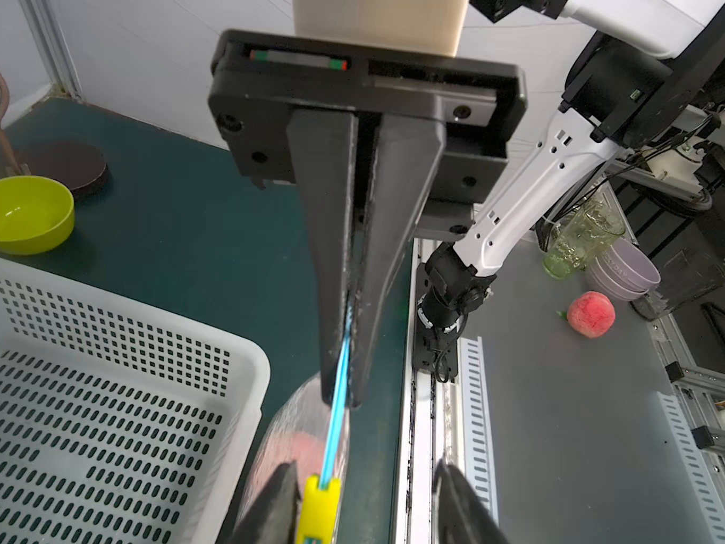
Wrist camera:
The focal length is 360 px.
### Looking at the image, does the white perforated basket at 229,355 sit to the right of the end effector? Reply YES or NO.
NO

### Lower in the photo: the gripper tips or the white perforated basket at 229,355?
the gripper tips

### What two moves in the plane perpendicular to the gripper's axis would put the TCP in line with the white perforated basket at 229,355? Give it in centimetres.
left: 15.0 centimeters, then down: 14.9 centimeters

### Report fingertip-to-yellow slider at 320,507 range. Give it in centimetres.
1.5 centimeters

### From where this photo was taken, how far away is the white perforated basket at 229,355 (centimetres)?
38.2 centimeters

